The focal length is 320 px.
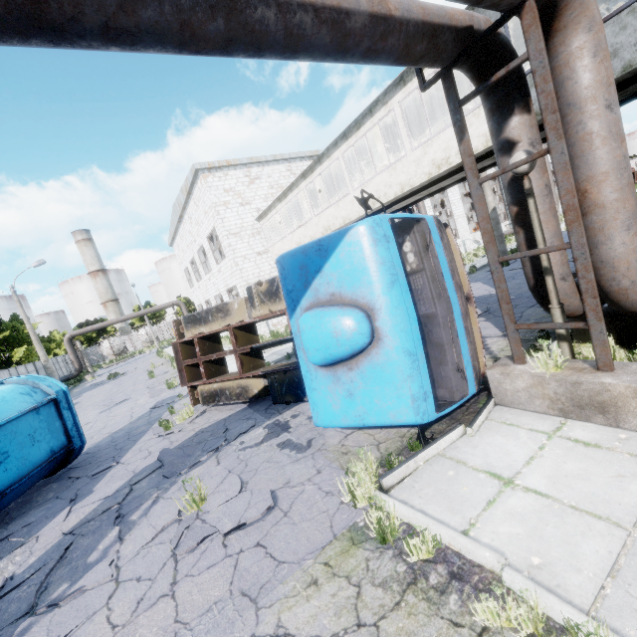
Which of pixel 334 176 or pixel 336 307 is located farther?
pixel 334 176

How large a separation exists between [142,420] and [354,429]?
8659 mm

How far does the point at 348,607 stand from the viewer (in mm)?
2758

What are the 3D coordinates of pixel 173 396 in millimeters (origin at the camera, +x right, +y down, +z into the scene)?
(-5829, 3145, 12820)

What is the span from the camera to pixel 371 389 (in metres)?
4.29

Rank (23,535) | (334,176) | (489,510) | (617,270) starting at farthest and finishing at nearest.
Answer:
1. (334,176)
2. (23,535)
3. (617,270)
4. (489,510)

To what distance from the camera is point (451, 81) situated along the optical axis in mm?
4145

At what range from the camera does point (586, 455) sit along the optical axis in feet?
11.5

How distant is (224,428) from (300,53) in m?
7.20

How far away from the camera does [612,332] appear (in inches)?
220

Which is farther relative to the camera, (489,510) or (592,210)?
(592,210)

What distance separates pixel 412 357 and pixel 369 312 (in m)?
0.81

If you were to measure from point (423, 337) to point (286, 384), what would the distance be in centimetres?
399

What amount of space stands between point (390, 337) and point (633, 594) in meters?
2.83

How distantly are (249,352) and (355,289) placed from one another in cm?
526

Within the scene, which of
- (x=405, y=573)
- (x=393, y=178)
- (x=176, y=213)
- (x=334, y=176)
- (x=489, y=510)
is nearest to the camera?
(x=405, y=573)

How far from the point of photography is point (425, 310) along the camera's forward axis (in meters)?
4.98

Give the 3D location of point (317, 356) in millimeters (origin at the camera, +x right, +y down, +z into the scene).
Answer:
(-20, 524, 4355)

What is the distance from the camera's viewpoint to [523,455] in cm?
379

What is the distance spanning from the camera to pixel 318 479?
15.2ft

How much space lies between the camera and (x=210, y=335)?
9.64 m

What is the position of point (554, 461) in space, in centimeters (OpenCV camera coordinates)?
(264, 159, 355)

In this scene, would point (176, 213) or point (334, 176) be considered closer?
point (334, 176)
